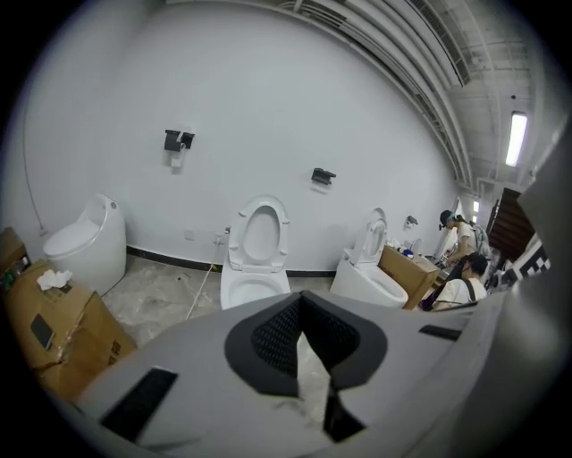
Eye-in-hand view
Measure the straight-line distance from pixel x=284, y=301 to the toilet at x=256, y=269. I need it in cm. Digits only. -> 71.4
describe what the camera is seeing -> A fisheye view past a grey and black gripper shows a white-walled room with toilets along the wall, cardboard boxes, and people off to the right.
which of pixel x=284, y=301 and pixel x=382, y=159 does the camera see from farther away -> pixel x=382, y=159
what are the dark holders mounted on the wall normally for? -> They normally hold toilet paper rolls within reach.
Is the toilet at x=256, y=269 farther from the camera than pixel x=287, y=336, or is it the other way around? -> toilet at x=256, y=269
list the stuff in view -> Toilets, wall-mounted paper holders, cardboard boxes, people, ceiling pipes, a ceiling light, and the gripper.
